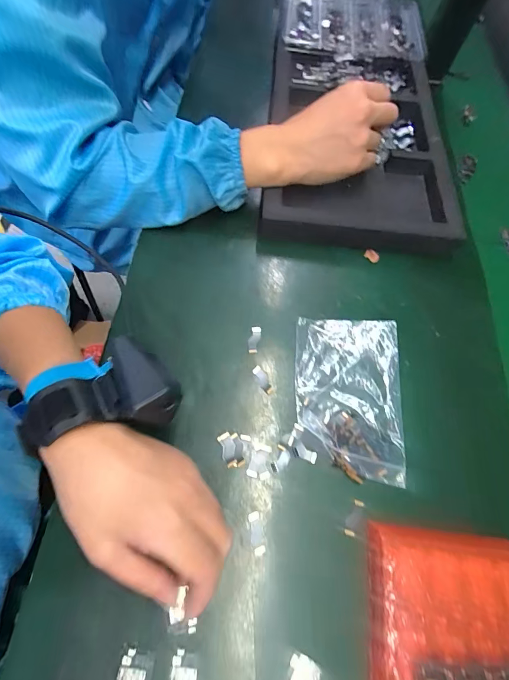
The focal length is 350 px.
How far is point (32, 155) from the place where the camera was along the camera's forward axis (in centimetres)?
32.0

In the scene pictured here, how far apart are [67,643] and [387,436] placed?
0.919 ft

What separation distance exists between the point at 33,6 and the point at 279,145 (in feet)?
0.738

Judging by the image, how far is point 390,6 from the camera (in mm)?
613

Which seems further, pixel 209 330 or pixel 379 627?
pixel 209 330

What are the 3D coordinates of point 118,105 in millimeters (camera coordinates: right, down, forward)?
(-137, -236, 350)

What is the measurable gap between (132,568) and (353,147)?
408 mm

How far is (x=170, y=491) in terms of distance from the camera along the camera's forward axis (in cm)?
20.8

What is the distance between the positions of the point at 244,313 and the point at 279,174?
0.519ft

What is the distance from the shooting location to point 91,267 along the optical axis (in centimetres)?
63.2

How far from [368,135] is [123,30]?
1.045 feet

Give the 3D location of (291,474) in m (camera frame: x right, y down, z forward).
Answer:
(0.032, 0.113, 0.293)

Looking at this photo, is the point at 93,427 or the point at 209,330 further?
the point at 209,330

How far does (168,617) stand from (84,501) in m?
0.119

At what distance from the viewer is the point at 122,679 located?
0.230 meters

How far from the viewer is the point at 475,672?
0.711 ft

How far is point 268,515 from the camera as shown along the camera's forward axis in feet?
0.915

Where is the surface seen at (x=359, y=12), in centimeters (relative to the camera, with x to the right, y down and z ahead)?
(17.5, -54.5, 57.7)

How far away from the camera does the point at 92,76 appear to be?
0.326m

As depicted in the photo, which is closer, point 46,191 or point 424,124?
point 46,191

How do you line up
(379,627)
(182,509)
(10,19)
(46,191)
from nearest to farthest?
(182,509) → (379,627) → (10,19) → (46,191)

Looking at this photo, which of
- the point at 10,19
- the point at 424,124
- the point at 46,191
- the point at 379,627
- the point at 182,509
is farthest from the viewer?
the point at 424,124

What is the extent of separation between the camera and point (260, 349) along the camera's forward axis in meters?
0.338
